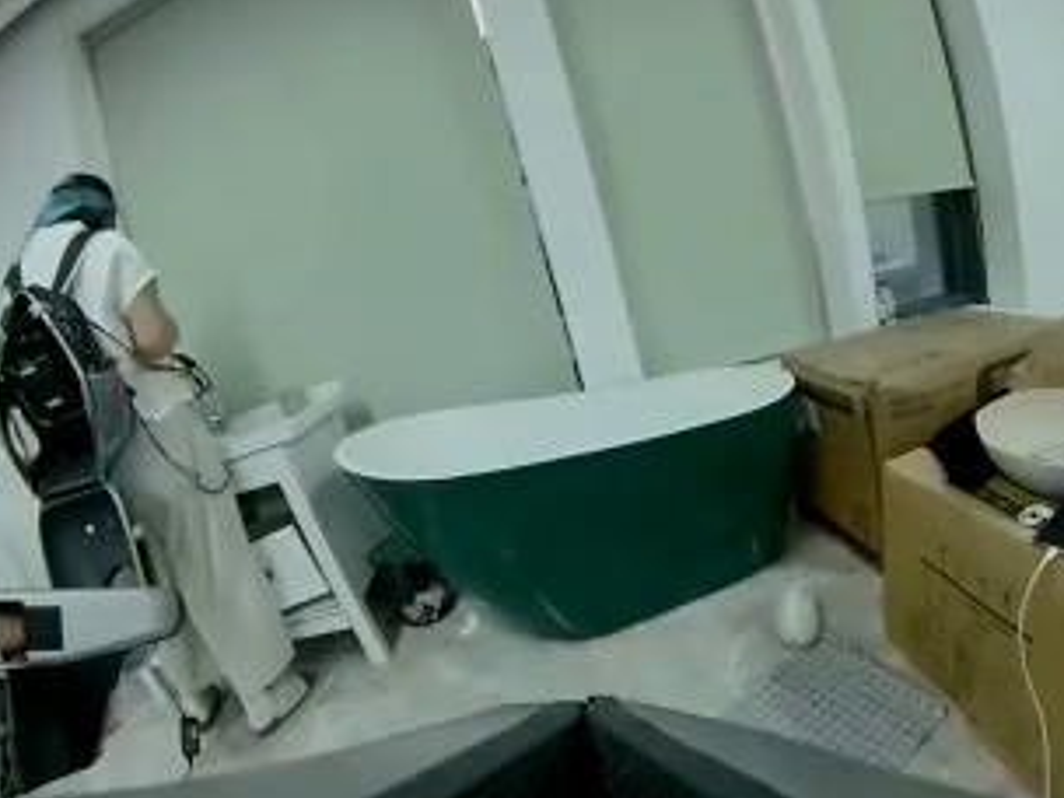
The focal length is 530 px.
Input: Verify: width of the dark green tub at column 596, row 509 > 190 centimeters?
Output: no
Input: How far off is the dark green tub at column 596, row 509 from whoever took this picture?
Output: 122 centimeters
